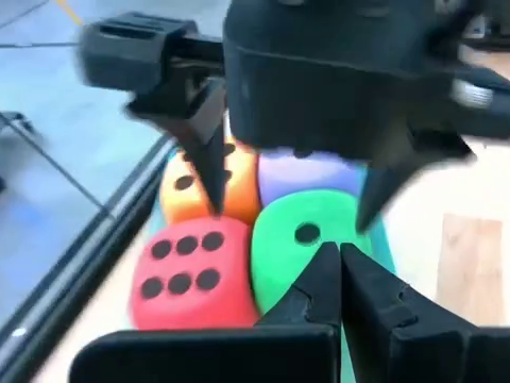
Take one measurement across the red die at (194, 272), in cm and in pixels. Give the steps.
Real size ≈ 7.6 cm
Edge pixels: (134, 275), (247, 271)
Apparent size = √((247 - 134)² + (275 - 271)²) = 113 px
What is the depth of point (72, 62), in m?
2.800
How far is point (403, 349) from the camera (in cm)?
5.5
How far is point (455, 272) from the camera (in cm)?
26.9
